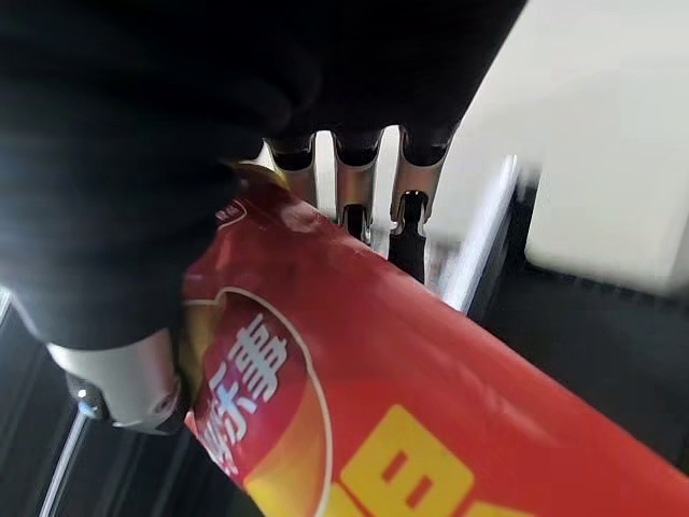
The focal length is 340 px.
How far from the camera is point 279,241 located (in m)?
0.092

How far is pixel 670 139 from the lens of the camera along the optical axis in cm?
50.5

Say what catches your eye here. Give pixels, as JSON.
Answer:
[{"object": "red can", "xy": [430, 409]}]

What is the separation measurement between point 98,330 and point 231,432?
0.038m

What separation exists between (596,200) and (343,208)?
56.7 centimetres

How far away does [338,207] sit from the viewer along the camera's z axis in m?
0.159

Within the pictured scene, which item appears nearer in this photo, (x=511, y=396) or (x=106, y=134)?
(x=106, y=134)

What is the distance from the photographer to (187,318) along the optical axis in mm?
89

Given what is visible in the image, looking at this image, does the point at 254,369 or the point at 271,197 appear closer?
the point at 254,369

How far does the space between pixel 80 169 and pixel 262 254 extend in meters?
0.048

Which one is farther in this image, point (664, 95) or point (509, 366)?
point (664, 95)

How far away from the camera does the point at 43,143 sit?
44 mm

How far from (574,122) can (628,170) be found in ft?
0.392

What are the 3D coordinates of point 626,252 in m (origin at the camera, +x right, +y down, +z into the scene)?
(0.440, -0.033, 0.502)

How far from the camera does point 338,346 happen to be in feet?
0.248

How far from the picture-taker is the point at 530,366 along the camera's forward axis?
7.4cm

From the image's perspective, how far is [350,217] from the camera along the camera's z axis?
0.159m

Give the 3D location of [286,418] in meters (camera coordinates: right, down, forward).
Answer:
(-0.009, 0.031, 0.074)
